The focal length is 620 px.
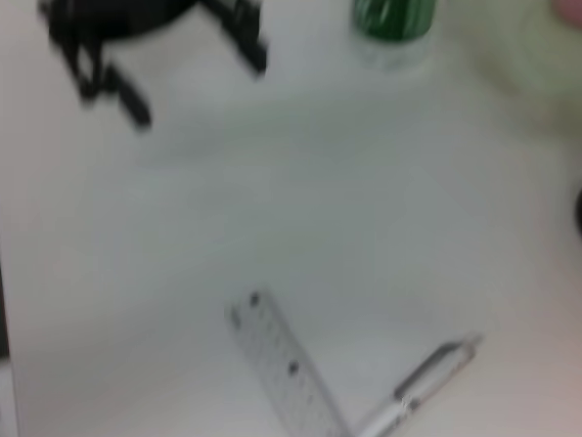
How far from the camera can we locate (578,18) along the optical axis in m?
0.451

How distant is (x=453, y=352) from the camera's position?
34.1 cm

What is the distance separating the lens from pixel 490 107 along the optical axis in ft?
1.425

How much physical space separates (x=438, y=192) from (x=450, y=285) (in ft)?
0.211

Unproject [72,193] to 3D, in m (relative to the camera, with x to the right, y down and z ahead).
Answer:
(-0.144, -0.016, 0.412)

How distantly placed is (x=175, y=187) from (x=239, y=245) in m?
0.062

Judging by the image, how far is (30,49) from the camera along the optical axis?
0.476 m

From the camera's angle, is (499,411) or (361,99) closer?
(499,411)

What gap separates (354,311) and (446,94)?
7.04 inches

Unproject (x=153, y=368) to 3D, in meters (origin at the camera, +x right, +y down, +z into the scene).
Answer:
(-0.077, 0.085, 0.352)

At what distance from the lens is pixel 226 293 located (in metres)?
0.372

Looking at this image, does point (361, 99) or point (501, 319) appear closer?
point (501, 319)

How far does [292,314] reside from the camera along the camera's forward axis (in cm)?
36.3

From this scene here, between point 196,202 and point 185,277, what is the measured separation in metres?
0.054

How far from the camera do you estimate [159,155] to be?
0.424 m

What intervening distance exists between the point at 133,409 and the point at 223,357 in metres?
0.055

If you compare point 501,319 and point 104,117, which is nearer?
point 501,319

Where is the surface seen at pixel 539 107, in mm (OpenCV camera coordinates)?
(172, -76, 429)

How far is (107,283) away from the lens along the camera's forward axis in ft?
1.242

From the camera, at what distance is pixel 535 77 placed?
43.9 cm

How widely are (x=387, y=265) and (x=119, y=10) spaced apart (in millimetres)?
215
